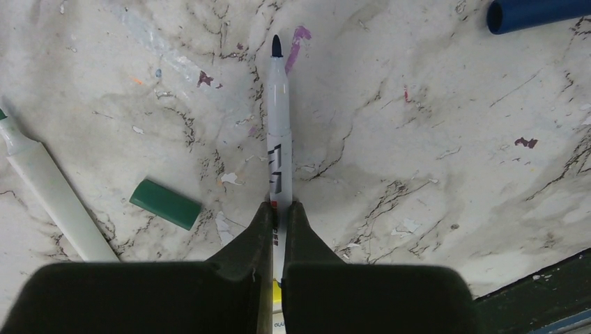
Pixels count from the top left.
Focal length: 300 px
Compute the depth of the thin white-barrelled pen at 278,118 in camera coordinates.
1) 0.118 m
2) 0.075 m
1
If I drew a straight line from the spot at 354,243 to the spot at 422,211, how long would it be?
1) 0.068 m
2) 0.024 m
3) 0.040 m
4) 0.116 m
3
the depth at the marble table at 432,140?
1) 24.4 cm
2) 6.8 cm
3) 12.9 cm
3
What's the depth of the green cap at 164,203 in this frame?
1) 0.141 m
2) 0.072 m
1
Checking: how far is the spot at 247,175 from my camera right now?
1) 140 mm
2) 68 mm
1
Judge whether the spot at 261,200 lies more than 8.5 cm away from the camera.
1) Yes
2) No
1
